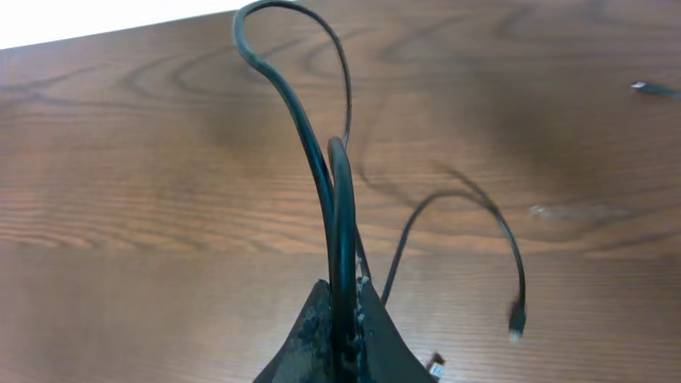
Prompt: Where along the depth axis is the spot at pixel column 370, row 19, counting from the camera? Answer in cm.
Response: approx. 45.3 centimetres

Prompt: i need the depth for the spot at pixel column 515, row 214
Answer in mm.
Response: approx. 356 millimetres

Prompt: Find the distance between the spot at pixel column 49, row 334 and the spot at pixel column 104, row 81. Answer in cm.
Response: approx. 37.8 centimetres

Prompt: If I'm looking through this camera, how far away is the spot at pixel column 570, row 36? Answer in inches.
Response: approx. 15.1 inches

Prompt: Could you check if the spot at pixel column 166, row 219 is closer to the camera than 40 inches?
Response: yes

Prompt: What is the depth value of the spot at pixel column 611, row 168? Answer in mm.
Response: approx. 344 millimetres

